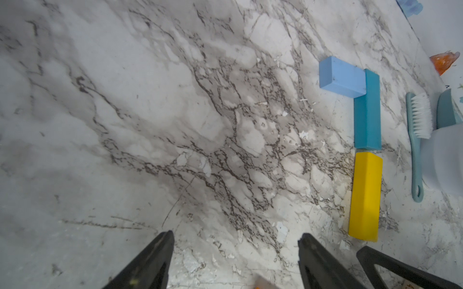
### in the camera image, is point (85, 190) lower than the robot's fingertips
no

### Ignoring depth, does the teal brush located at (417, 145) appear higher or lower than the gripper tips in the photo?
higher

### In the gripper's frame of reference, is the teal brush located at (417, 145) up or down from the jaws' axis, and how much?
down by 1.0 in

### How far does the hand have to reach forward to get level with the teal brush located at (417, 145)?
6.6 in

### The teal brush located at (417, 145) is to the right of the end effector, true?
yes

